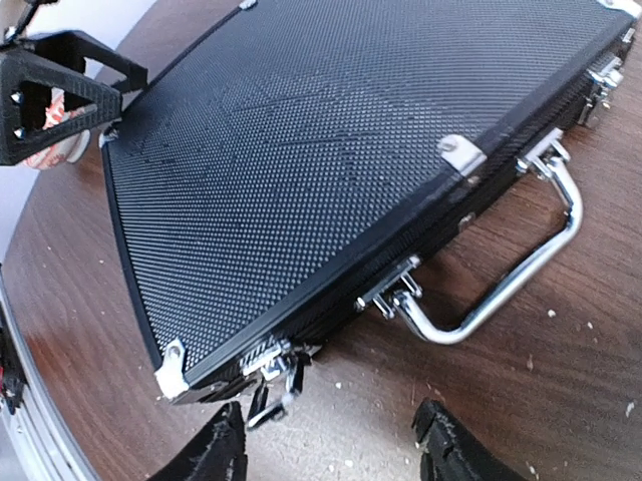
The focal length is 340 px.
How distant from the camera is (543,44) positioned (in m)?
0.11

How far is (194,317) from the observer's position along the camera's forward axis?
126 millimetres

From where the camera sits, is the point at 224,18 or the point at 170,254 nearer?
the point at 170,254

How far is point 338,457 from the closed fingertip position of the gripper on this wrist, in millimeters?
77

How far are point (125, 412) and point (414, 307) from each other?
8.71 inches

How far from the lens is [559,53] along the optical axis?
10.5 centimetres

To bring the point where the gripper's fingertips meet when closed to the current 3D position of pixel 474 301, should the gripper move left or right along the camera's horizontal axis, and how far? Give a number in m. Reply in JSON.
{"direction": "right", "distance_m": 0.069}

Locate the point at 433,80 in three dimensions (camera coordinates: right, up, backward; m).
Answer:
(0.043, 0.063, -0.121)

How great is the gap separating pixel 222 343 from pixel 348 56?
13.4 centimetres

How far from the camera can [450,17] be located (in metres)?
0.13

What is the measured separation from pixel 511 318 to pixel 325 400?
0.325 feet

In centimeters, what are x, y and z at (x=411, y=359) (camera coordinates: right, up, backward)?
(4.1, -5.7, -15.1)

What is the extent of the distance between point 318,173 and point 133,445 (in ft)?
0.76

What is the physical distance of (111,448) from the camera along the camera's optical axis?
0.20m

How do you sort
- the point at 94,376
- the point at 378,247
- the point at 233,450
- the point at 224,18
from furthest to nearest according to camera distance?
1. the point at 94,376
2. the point at 224,18
3. the point at 378,247
4. the point at 233,450

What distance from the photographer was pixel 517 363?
13.2cm

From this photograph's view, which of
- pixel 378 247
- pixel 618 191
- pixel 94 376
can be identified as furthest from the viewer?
pixel 94 376

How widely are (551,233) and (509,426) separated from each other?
9.5 cm

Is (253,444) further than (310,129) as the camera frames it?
Yes

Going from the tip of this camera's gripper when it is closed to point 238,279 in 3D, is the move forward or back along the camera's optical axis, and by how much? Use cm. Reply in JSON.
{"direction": "forward", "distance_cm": 3.2}

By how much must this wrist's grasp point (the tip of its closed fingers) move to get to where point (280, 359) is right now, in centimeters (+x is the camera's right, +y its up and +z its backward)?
(-2.0, 0.7, -3.5)

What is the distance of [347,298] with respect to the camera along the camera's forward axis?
13.0cm

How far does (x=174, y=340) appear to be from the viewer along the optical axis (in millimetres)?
127

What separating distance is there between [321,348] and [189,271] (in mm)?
77

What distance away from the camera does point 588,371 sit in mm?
117

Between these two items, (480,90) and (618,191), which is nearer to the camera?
(480,90)

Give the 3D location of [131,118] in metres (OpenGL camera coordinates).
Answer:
(-0.133, 0.082, -0.197)
